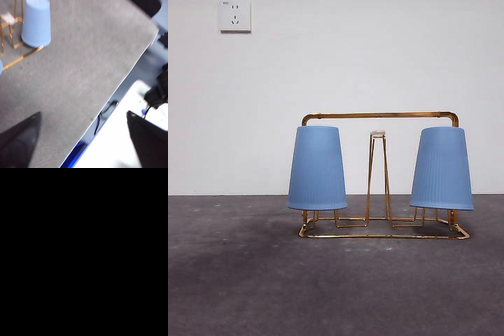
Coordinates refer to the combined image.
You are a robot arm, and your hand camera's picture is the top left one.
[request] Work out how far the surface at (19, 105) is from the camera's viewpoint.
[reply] The surface at (19, 105) sits 40.7 cm from the camera.
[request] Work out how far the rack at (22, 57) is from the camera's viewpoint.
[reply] The rack at (22, 57) sits 47.3 cm from the camera.
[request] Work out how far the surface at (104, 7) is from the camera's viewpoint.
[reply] The surface at (104, 7) sits 72.3 cm from the camera.
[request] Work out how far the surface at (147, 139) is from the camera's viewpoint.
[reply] The surface at (147, 139) sits 9.8 cm from the camera.
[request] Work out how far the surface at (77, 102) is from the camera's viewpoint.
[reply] The surface at (77, 102) sits 46.4 cm from the camera.
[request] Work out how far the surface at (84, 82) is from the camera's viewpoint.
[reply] The surface at (84, 82) sits 50.6 cm from the camera.
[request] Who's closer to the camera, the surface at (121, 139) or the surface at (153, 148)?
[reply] Between the surface at (121, 139) and the surface at (153, 148), the one more in the foreground is the surface at (153, 148).
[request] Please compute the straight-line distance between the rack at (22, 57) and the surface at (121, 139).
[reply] As the crow flies, the rack at (22, 57) to the surface at (121, 139) is 37.4 cm.
